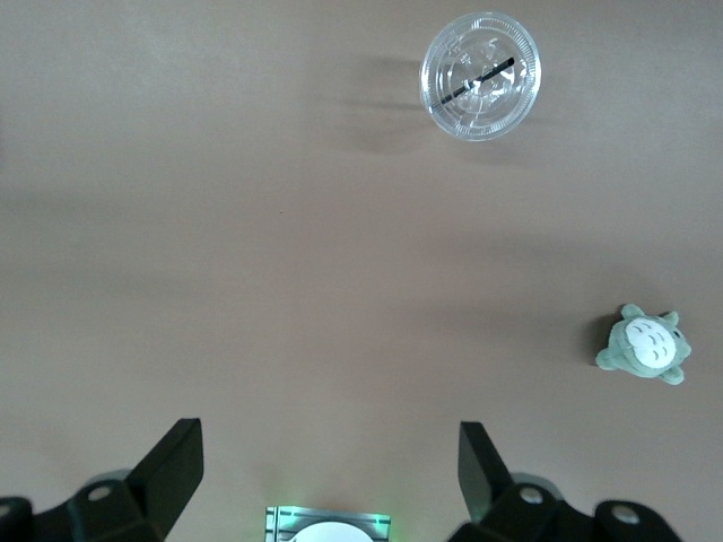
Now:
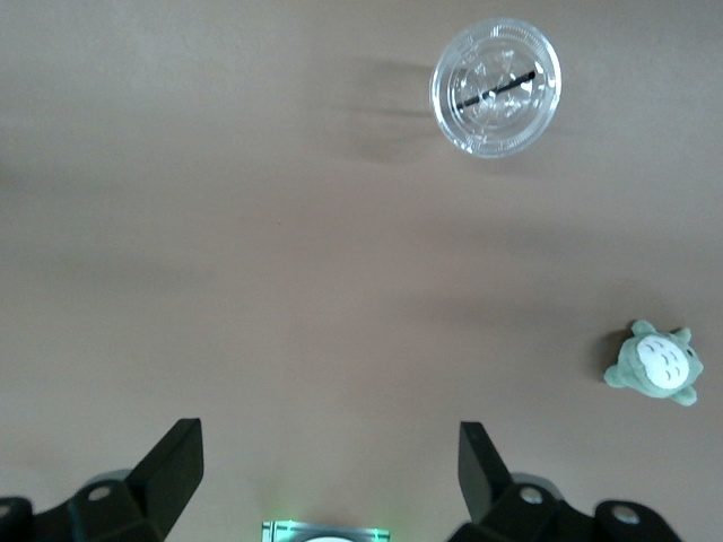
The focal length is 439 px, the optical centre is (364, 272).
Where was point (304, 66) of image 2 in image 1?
[304, 62]
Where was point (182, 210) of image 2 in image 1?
[189, 201]
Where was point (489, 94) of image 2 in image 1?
[474, 82]
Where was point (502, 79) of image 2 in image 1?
[485, 68]
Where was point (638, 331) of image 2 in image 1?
[627, 314]
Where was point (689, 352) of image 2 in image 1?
[676, 334]
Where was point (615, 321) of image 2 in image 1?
[605, 305]
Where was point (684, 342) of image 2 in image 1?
[671, 325]
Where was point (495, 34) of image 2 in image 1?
[477, 26]
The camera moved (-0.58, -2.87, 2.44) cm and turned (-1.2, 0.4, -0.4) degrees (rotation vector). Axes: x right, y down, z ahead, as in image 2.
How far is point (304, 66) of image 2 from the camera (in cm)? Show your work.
Match in image 1: (304, 62)
Lens distortion: small
Corrected for the turn = (304, 62) rotated by (1.2, -0.4, 0.4) degrees = (302, 50)
Parallax in y = 50 − 66 = -16 px
Pixels from centre = 50 − 272 = -222 px
Depth = (focal length × move down − pixels from centre × move ahead) / parallax = (439 × (-2.87) − (-222) × 2.44) / (-16) = (-1259.93 − (-541.68)) / (-16) = -718.25 / (-16) = 44.9 cm
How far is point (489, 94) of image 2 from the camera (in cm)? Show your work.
Match in image 1: (474, 82)
Lens distortion: small
Corrected for the turn = (474, 82) rotated by (1.2, -0.4, 0.4) degrees = (473, 72)
Parallax in y = 72 − 94 = -22 px
Pixels from centre = 72 − 272 = -200 px
Depth = (focal length × move down − pixels from centre × move ahead) / parallax = (439 × (-2.87) − (-200) × 2.44) / (-22) = (-1259.93 − (-488)) / (-22) = -771.93 / (-22) = 35.1 cm
